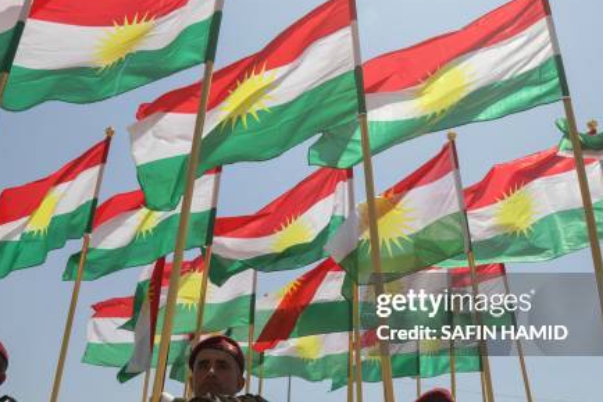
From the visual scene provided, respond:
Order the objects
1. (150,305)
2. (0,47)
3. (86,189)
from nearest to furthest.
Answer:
(150,305) < (0,47) < (86,189)

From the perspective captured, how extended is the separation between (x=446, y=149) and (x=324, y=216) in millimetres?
2203

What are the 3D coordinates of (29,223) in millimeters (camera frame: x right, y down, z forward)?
(-4473, 366, 11082)

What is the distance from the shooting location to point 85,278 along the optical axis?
38.8ft

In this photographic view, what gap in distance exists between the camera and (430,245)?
937 centimetres

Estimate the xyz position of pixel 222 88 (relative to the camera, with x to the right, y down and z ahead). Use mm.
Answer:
(-981, -1404, 8511)

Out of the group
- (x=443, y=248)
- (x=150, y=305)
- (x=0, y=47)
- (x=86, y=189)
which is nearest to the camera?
(x=150, y=305)

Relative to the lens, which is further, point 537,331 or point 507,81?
point 537,331

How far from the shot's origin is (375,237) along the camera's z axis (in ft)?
22.2

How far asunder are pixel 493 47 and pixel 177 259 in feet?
15.3

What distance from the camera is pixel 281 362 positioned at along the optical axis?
16.3 m

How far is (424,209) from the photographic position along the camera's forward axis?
32.3 feet

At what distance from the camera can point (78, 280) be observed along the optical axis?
32.6 feet

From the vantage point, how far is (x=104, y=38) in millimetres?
7927

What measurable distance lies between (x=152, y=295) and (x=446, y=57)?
4.62m

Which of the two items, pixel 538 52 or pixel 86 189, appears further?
pixel 86 189

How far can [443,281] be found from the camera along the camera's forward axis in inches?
509

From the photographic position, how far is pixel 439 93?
806 cm

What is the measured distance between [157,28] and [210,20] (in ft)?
2.44

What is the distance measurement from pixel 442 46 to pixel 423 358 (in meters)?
8.52

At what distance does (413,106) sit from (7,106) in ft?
15.6

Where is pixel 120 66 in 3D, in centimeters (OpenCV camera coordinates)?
(-207, -153, 774)

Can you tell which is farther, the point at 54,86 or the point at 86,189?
the point at 86,189
